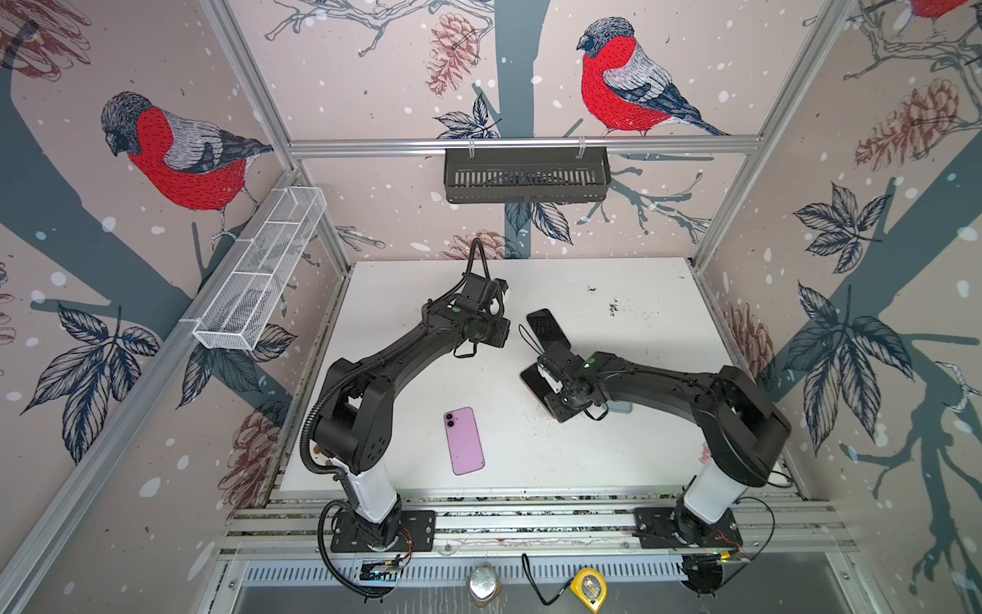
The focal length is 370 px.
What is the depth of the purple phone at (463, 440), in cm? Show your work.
True size ≈ 15.2 cm
Edges: (456, 406), (470, 473)
Apparent size = √((470 − 456)² + (473 − 406)²) = 68 px
Depth = focal length × true size / apparent size = 370 × 15.2 / 68 = 82.7 cm
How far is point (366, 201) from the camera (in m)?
1.094
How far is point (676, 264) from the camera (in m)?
1.227
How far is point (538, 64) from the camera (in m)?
0.834
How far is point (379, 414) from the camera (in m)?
0.470
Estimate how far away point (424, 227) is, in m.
1.178
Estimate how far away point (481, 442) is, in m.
0.867
